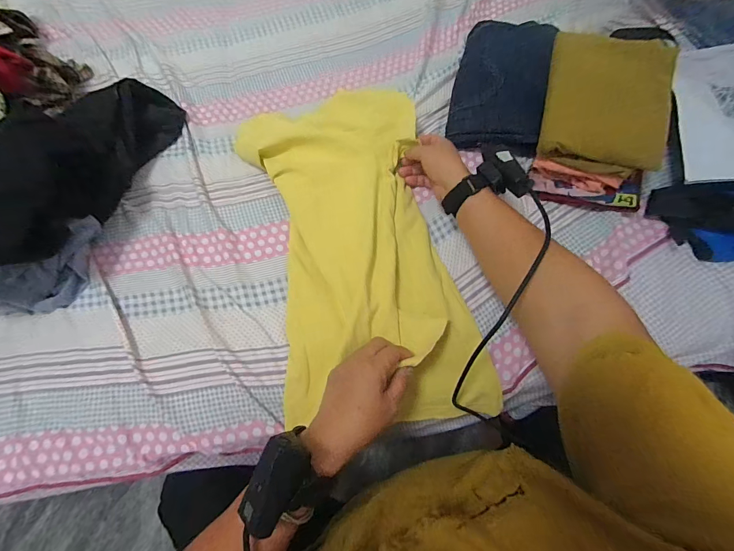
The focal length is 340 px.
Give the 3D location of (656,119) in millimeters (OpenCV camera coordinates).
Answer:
(368, -198, 430)

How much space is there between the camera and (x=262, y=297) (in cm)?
46.6

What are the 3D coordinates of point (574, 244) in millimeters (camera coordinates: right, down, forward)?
(293, -44, 478)

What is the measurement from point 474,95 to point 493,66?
0.239 ft

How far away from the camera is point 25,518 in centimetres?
78.8

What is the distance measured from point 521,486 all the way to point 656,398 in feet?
0.512

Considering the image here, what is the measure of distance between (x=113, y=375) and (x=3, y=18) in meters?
0.578

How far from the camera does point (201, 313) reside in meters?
0.446

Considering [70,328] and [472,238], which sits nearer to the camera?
[472,238]

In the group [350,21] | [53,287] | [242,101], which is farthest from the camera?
[350,21]

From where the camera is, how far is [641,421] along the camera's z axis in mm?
226

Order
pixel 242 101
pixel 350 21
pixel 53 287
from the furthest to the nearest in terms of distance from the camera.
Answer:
pixel 350 21
pixel 242 101
pixel 53 287

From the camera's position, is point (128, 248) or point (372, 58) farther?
point (372, 58)

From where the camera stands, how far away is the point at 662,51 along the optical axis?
1.449ft

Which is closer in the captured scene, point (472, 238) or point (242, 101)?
point (472, 238)

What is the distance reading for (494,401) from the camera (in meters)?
0.416

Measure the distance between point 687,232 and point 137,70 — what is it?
0.950 m

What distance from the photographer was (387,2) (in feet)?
2.289

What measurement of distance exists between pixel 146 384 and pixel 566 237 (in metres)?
0.590

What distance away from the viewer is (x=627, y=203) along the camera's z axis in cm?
46.2

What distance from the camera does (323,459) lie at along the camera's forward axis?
0.297 metres

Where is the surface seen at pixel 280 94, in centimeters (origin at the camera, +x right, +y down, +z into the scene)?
(-15.8, -33.2, 62.0)

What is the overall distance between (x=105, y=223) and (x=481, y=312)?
1.852ft
